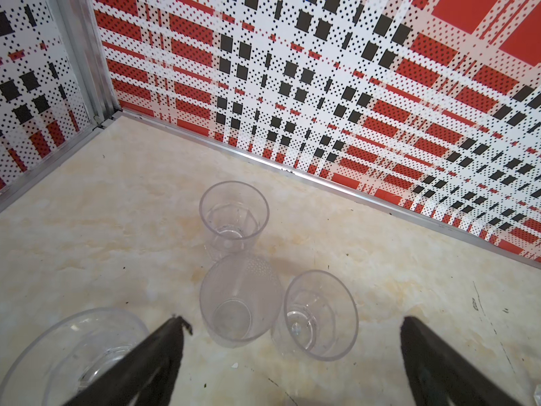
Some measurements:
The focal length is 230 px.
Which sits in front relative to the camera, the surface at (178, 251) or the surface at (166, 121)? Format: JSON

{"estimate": "surface at (178, 251)"}

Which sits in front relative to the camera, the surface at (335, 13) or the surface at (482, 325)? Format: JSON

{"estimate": "surface at (335, 13)"}

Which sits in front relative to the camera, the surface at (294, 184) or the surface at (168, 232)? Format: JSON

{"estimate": "surface at (168, 232)"}

